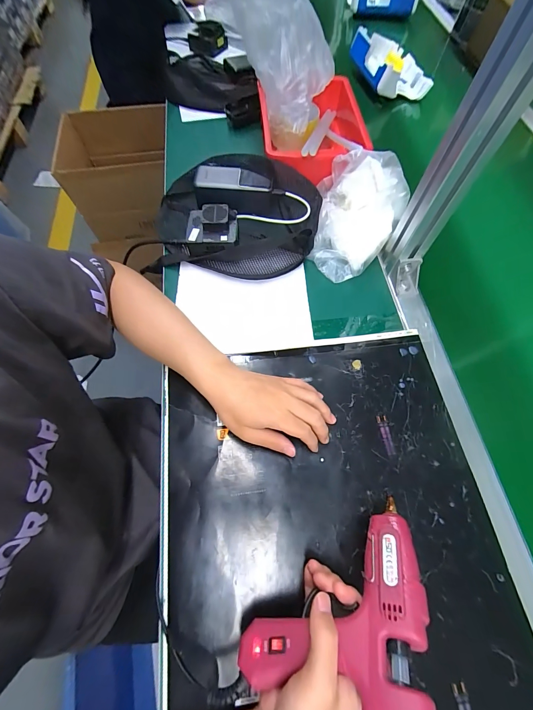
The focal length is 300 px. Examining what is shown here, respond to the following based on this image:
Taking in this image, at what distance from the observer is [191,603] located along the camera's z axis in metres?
0.30

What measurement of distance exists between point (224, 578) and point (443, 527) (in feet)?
0.80

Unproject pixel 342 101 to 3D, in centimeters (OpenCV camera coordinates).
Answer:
(15.4, -51.3, 61.4)

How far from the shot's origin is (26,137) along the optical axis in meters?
1.89

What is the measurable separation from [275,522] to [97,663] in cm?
71.5

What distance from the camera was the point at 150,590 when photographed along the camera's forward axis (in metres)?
0.45

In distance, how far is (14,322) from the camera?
247 mm

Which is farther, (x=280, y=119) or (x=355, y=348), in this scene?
(x=280, y=119)

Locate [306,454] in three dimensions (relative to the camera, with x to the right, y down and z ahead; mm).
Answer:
(48, 121, 367)

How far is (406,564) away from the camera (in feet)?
0.86

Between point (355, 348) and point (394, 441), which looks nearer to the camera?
point (394, 441)

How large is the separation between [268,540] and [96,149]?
4.019ft

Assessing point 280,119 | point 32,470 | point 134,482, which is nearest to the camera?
point 32,470

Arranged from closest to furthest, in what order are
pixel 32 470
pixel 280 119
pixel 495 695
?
pixel 32 470 < pixel 495 695 < pixel 280 119

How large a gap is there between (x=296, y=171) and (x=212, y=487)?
19.92 inches

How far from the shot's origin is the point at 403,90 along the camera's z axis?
2.288ft

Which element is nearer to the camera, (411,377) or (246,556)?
(246,556)

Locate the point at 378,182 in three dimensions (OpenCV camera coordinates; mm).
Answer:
(172, -266, 467)

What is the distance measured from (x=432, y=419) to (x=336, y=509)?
0.552 feet

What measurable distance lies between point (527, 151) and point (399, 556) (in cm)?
93.9

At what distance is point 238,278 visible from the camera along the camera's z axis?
0.47 m

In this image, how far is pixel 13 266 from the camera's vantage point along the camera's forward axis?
0.26m

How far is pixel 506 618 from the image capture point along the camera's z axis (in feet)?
0.99
